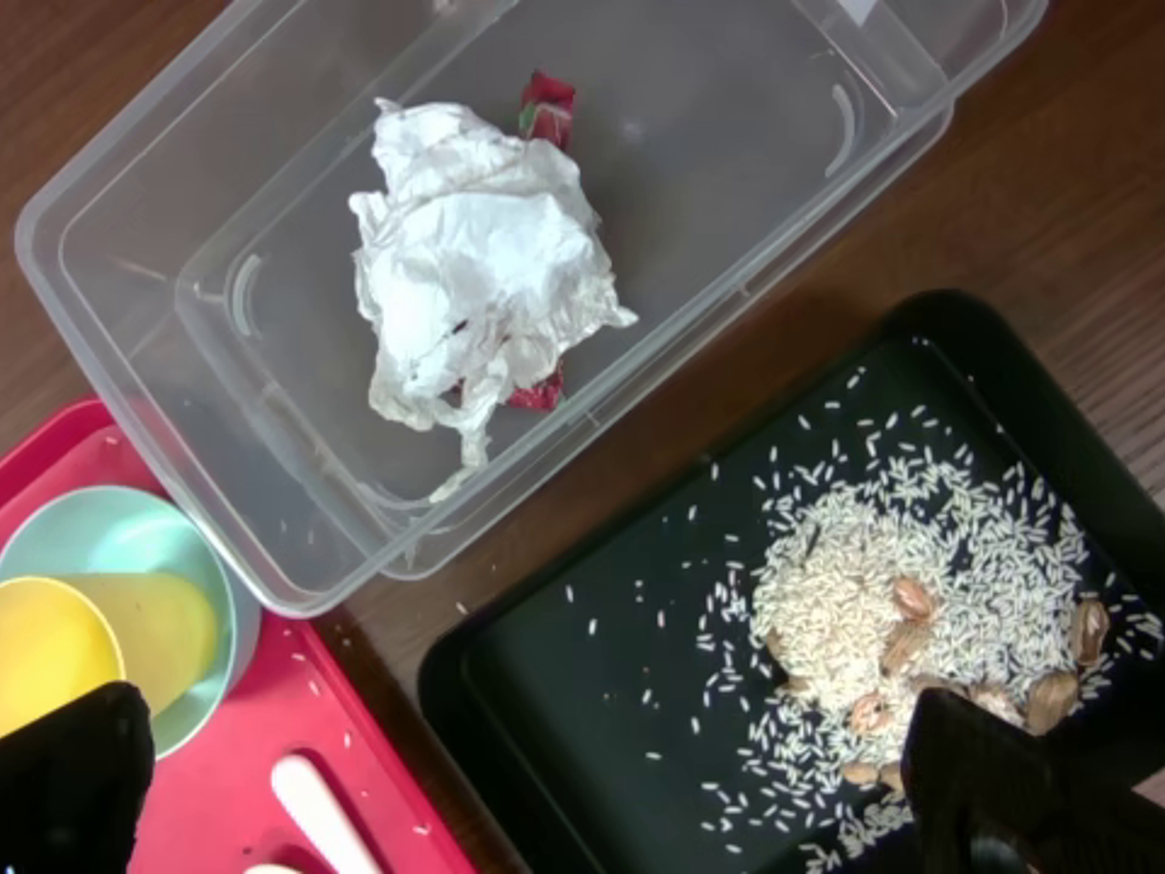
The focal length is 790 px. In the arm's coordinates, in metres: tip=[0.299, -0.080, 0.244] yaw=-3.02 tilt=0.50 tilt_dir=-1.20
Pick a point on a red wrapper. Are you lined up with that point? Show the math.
Red wrapper: at (547, 103)
Going straight down, the gripper lands at: (607, 544)
Gap right in the picture ≈ -0.023 m
Gap up in the picture ≈ 0.183 m
Picture right, in the arm's axes = (cos(yaw), sin(yaw)) = (cos(-3.02), sin(-3.02)) = (-0.993, -0.121)
Picture up, in the arm's axes = (-sin(yaw), cos(yaw)) = (0.121, -0.993)
Move = gap right × picture right + gap up × picture up = -0.023 × (-0.993, -0.121) + 0.183 × (0.121, -0.993) = (0.045, -0.179) m
Target = tip + move = (0.299, -0.080) + (0.045, -0.179) = (0.344, -0.259) m
Distance to move = √(0.045² + (-0.179)²) = 0.185 m
Lined up (within 0.02 m)? 0.185 ≥ 0.02, so no
